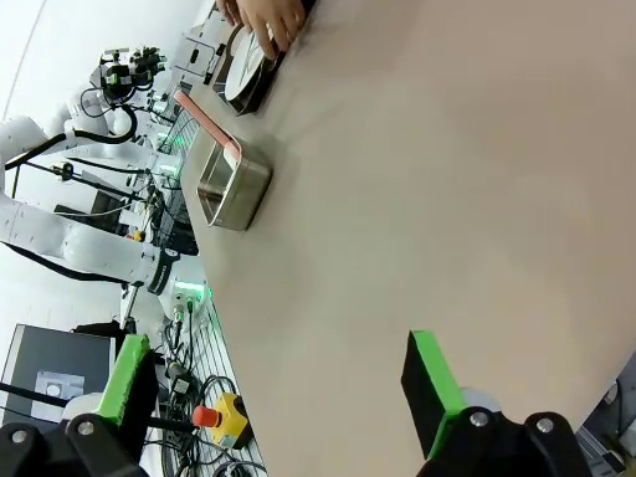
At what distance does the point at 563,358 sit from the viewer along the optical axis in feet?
0.72

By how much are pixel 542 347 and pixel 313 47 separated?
565mm

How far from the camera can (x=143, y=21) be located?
4.05 meters

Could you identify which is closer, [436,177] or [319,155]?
[436,177]

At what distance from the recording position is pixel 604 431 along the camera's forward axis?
84.2 cm

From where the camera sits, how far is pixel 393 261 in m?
0.37

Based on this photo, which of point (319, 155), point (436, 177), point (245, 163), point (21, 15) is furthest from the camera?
point (21, 15)

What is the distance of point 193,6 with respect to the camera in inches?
166.03

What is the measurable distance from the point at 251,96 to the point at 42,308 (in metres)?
3.07

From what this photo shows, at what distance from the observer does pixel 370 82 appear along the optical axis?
47.7 centimetres

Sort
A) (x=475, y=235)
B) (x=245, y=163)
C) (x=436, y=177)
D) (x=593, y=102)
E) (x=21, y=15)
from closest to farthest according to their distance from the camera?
(x=593, y=102)
(x=475, y=235)
(x=436, y=177)
(x=245, y=163)
(x=21, y=15)

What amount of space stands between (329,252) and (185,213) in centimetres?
188.7

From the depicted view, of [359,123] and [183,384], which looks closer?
[359,123]

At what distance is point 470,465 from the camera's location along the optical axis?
0.08 meters

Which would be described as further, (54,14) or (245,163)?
(54,14)

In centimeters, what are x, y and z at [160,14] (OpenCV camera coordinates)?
(-162.1, -234.7, 409.9)

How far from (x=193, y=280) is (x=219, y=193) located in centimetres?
43.8

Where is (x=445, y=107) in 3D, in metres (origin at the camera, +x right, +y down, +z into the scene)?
(0.110, -0.111, 0.363)

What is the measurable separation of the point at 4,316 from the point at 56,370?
2.08m

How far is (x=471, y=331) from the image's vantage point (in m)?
0.28

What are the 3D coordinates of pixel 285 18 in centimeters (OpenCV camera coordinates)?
(-4.8, -34.5, 64.5)

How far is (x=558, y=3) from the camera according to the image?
27.4cm

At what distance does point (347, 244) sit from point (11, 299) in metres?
3.40
